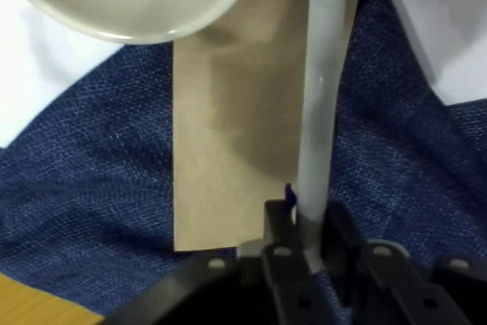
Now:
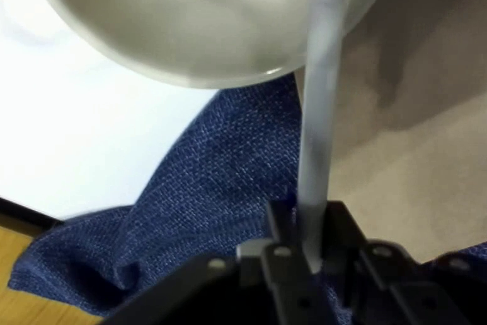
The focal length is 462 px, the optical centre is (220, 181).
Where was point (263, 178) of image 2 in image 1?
[132, 146]
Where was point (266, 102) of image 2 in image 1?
[148, 76]
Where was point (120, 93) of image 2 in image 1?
[16, 32]
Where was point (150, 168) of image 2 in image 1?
[31, 115]
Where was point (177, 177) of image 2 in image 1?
[54, 126]
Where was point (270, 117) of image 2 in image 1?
[149, 92]
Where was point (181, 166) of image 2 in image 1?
[60, 116]
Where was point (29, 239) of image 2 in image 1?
out of view
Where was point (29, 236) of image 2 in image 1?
out of view
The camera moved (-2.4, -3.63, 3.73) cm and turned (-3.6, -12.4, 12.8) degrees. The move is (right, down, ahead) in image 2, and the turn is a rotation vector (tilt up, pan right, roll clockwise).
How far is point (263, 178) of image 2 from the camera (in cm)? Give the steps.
In image 1: (132, 146)
Lens distortion: small
Corrected for the turn = (132, 146) rotated by (3.6, 12.4, -12.8) degrees = (223, 127)
Parallax in y = 127 - 178 = -51 px
Pixels from centre = 127 - 181 = -54 px
Depth = (focal length * move down - pixels from centre * move ahead) / parallax = (462 * (-3.63) - (-54) * 3.73) / (-51) = (-1677.06 - (-201.42)) / (-51) = -1475.64 / (-51) = 28.9 cm
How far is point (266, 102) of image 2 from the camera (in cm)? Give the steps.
In image 1: (148, 76)
Lens distortion: small
Corrected for the turn = (148, 76) rotated by (3.6, 12.4, -12.8) degrees = (223, 55)
Parallax in y = 55 - 102 = -47 px
Pixels from centre = 55 - 181 = -126 px
Depth = (focal length * move down - pixels from centre * move ahead) / parallax = (462 * (-3.63) - (-126) * 3.73) / (-47) = (-1677.06 - (-469.98)) / (-47) = -1207.08 / (-47) = 25.7 cm
